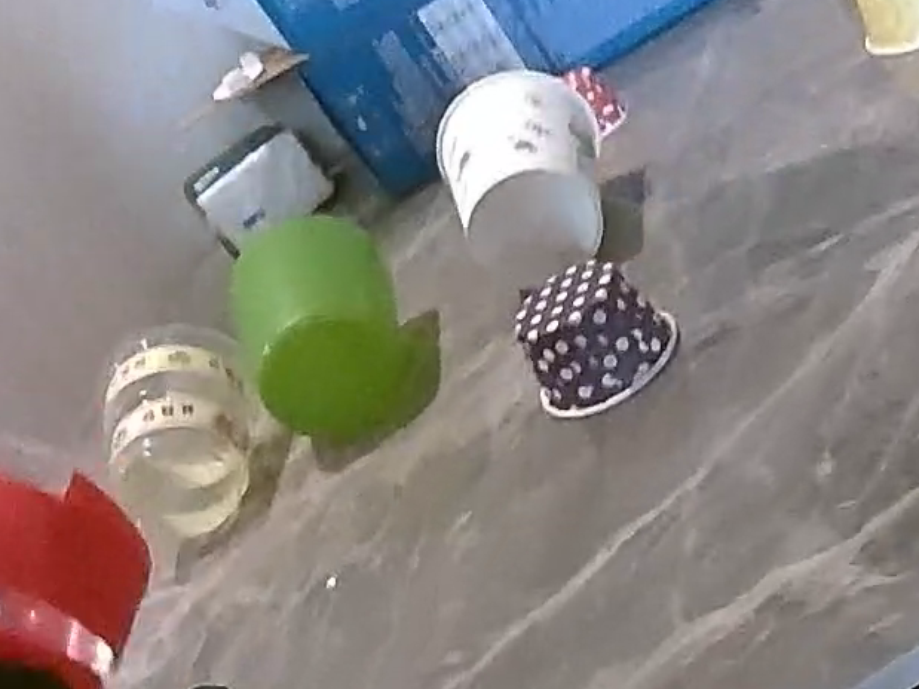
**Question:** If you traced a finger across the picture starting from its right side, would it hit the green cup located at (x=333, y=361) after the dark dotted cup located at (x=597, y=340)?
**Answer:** Yes.

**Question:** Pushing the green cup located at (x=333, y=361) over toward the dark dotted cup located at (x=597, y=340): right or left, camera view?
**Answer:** Right.

